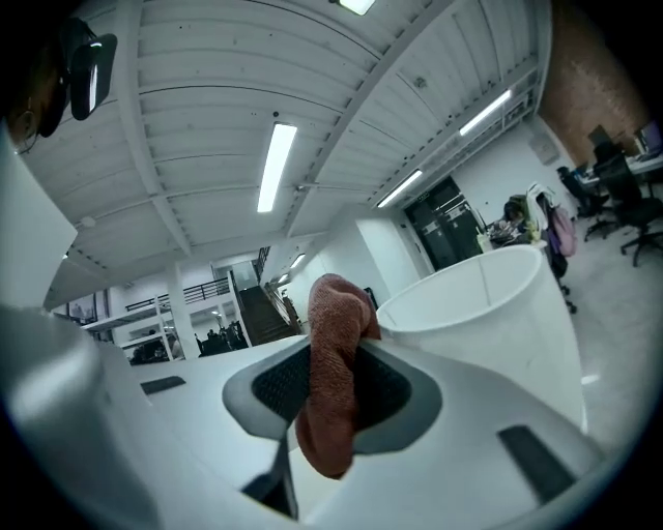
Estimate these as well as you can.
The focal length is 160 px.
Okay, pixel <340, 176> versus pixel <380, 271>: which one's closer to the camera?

pixel <340, 176>

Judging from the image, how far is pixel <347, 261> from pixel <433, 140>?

approximately 3.17 meters

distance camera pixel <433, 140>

approximately 2.17 meters

